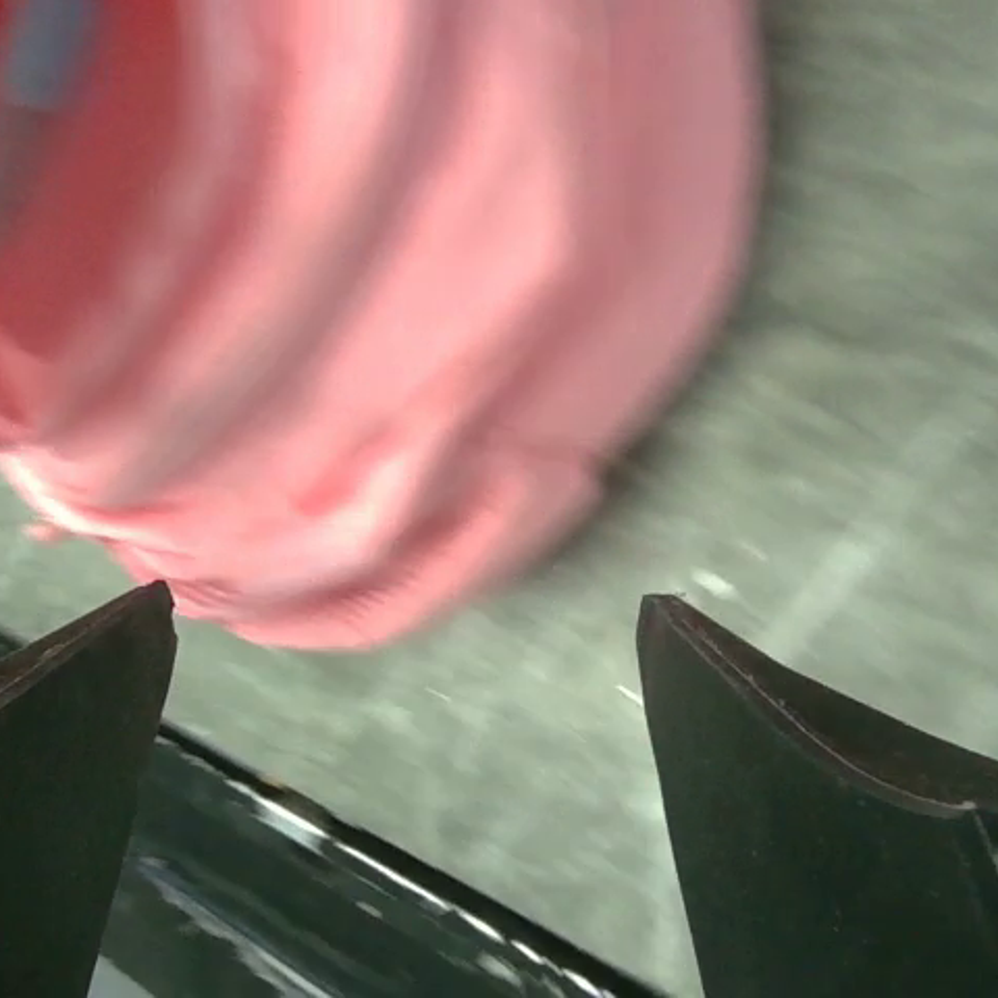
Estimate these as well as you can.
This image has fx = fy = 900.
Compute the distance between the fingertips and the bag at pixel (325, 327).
Approximately 8.8 cm.

